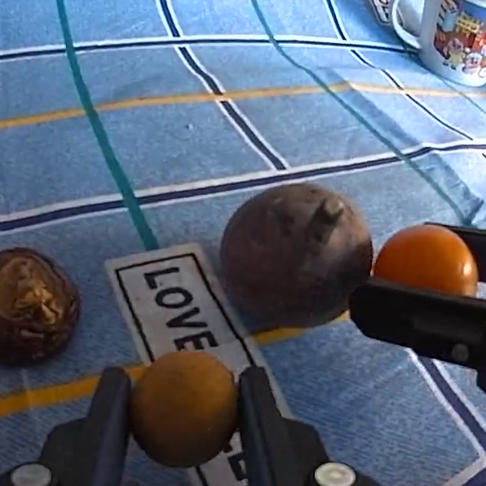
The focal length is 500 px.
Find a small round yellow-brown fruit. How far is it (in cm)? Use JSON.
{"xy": [183, 407], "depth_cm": 10.6}
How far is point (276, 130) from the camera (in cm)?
26.2
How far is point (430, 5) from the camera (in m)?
0.357
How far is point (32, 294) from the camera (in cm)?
13.8
